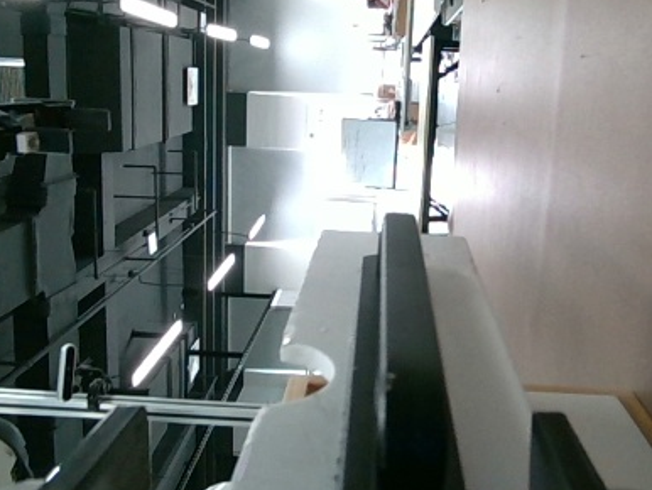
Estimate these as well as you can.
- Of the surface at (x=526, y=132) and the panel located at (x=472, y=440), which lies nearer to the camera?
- The panel located at (x=472, y=440) sits closer.
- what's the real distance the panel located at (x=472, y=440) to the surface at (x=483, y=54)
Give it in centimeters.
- It's about 96.5 centimeters.
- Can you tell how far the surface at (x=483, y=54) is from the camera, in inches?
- That's 40.6 inches.
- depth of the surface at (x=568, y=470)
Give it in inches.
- I'd say 4.8 inches.
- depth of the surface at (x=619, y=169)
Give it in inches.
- It's about 16.5 inches away.
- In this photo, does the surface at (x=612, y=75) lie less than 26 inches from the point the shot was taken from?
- Yep
